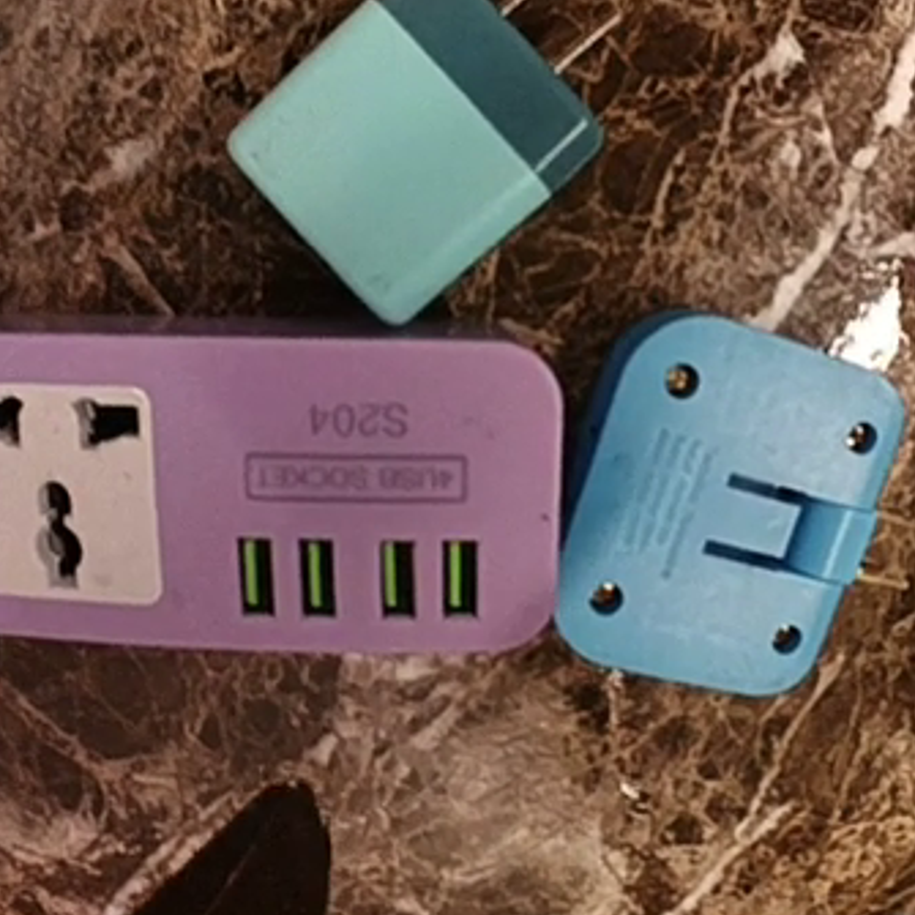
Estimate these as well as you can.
- Were the wrist camera rolled upside down about its lens axis, would the teal charger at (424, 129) show up to the left or right of the purple power strip? Format: JSON
- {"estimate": "left"}
- Is the list [the purple power strip, the teal charger] already sorted by image x from smallest to largest, with x growing rightward? Format: JSON
- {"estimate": "yes"}
- Were the photo printed and hung upside down on a wall, which of the purple power strip or the teal charger would be seen nearer the ceiling? Format: JSON
- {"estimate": "the purple power strip"}
